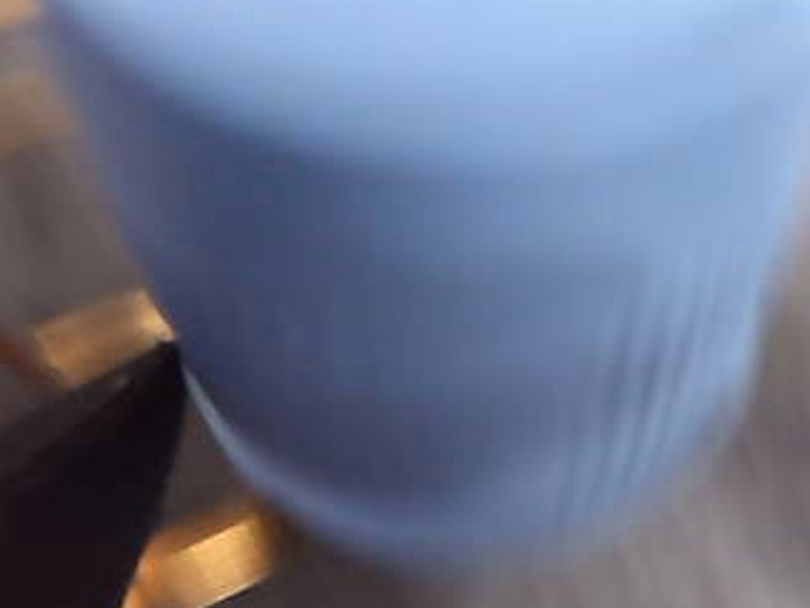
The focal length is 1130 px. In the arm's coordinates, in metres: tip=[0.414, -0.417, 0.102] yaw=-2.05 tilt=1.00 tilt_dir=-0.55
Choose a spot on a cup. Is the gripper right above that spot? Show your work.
Cup: at (459, 43)
Spot straight below the gripper: (504, 571)
Gap right in the image ~ -0.013 m
Gap up in the image ~ 0.088 m
Image right, in the arm's axes = (cos(yaw), sin(yaw)) = (cos(-2.05), sin(-2.05)) = (-0.461, -0.887)
Image up, in the arm's axes = (-sin(yaw), cos(yaw)) = (0.887, -0.461)
Move = gap right * image right + gap up * image up = -0.013 * (-0.461, -0.887) + 0.088 * (0.887, -0.461) = (0.084, -0.029) m
Target = tip + move = (0.414, -0.417) + (0.084, -0.029) = (0.498, -0.446) m
Length of the move = sqrt(0.084**2 + (-0.029)**2) = 0.089 m
Lined up (within 0.02 m)? 0.089 >= 0.02, so no
